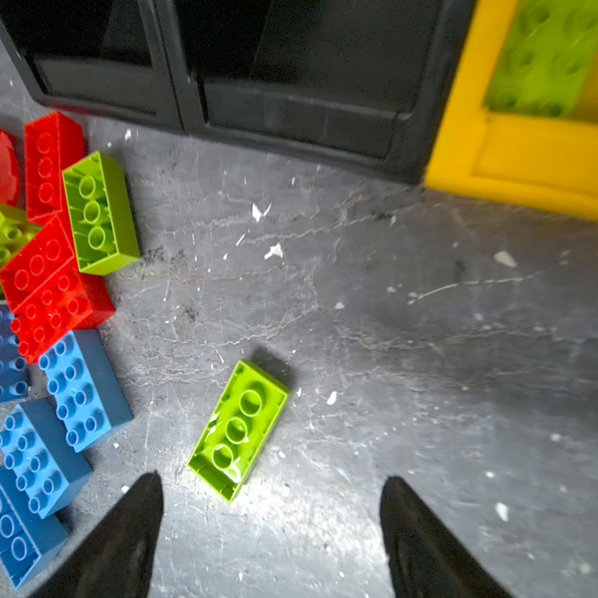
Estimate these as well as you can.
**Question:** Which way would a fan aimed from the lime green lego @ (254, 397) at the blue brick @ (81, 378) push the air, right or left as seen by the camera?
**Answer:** left

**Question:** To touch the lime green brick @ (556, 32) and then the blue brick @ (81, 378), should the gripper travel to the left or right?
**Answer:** left

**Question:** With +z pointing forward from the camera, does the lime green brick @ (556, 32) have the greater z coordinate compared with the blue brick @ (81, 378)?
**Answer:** no

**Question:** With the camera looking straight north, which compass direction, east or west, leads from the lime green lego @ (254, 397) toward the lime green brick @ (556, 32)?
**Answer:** east

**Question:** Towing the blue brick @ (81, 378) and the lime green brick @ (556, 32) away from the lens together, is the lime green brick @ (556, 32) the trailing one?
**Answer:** yes

